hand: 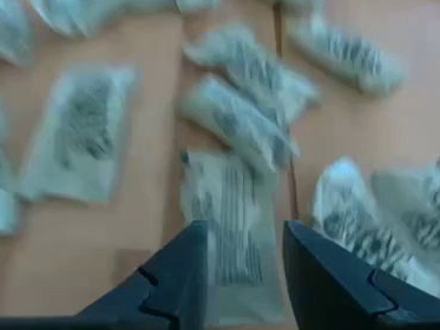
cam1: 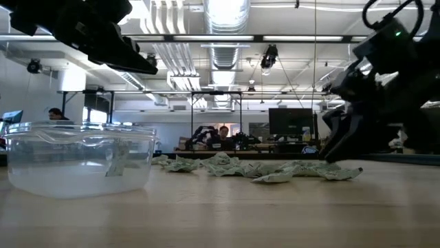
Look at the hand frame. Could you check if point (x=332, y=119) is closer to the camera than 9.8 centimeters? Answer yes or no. no
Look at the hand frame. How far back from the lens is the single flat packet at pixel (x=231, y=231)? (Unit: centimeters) 12.2
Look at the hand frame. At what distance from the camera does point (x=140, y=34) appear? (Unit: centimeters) 17.2
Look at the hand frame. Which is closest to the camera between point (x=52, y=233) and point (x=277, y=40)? point (x=52, y=233)
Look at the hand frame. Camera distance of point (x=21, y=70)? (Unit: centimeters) 15.4
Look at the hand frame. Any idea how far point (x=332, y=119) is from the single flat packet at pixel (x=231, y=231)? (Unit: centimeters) 6.7
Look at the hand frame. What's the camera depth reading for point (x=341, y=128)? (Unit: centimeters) 15.5
